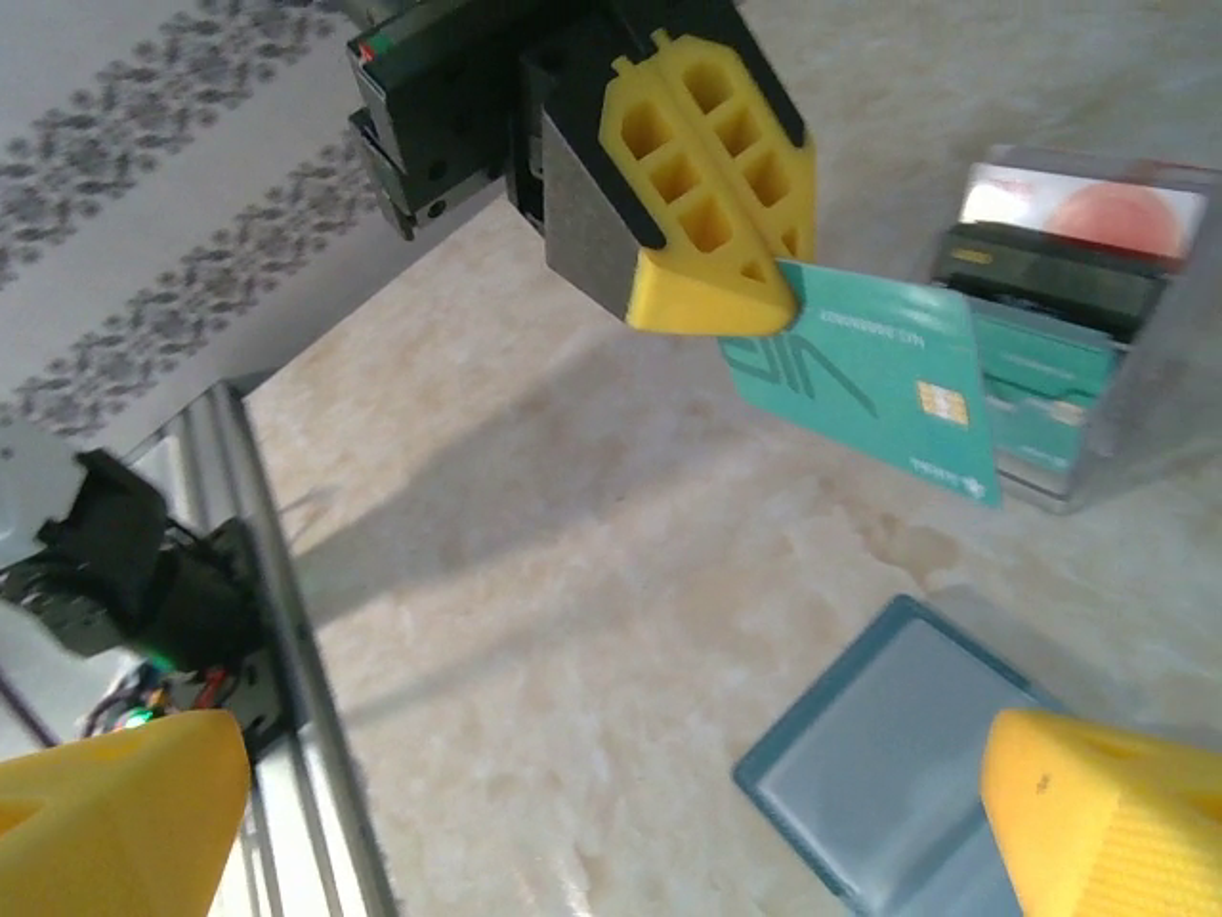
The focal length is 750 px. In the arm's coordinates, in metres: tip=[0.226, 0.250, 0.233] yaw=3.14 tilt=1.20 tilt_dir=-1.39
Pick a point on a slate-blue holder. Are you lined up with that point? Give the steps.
Slate-blue holder: pixel (917, 765)
Where the gripper would land if lowered straight down: below the image
Offset right in the image ≈ 0.023 m
Offset up in the image ≈ 0.060 m
Image right, in the arm's axes = (cos(yaw), sin(yaw)) = (cos(3.14), sin(3.14)) = (-1.000, 0.002)
Image up, in the arm's axes = (-sin(yaw), cos(yaw)) = (-0.002, -1.000)
Move = offset right × image right + offset up × image up = 0.023 × (-1.000, 0.002) + 0.060 × (-0.002, -1.000) = (-0.023, -0.060) m
Target = tip + move = (0.226, 0.250) + (-0.023, -0.060) = (0.203, 0.190) m
Distance to move = √((-0.023)² + (-0.060)²) = 0.064 m
Lined up (within 0.02 m)? 0.064 ≥ 0.02, so no
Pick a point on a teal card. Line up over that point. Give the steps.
Teal card: pixel (869, 373)
Where the gripper would land if lowered straight down: below the image
Offset right in the image ≈ 0.045 m
Offset up in the image ≈ 0.088 m
Image right, in the arm's axes = (cos(yaw), sin(yaw)) = (cos(3.14), sin(3.14)) = (-1.000, 0.002)
Image up, in the arm's axes = (-sin(yaw), cos(yaw)) = (-0.002, -1.000)
Move = offset right × image right + offset up × image up = 0.045 × (-1.000, 0.002) + 0.088 × (-0.002, -1.000) = (-0.045, -0.088) m
Target = tip + move = (0.226, 0.250) + (-0.045, -0.088) = (0.181, 0.162) m
Distance to move = √((-0.045)² + (-0.088)²) = 0.099 m
Already lined up (within 0.02 m)? 0.099 ≥ 0.02, so no
